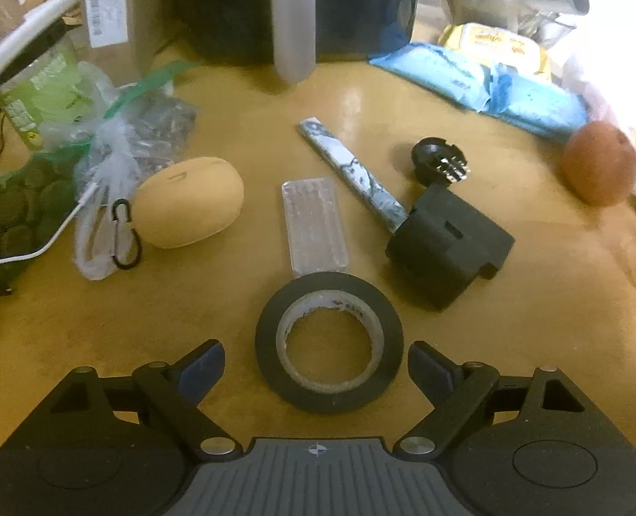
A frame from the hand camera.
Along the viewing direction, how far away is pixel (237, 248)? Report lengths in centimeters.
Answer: 20.0
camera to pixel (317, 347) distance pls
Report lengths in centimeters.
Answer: 17.3
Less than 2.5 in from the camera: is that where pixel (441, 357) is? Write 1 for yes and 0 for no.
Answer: 0
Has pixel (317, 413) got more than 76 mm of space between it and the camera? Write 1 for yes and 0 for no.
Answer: 1
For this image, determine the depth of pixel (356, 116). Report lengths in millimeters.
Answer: 261
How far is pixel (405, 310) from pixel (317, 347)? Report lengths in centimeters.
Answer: 5.3
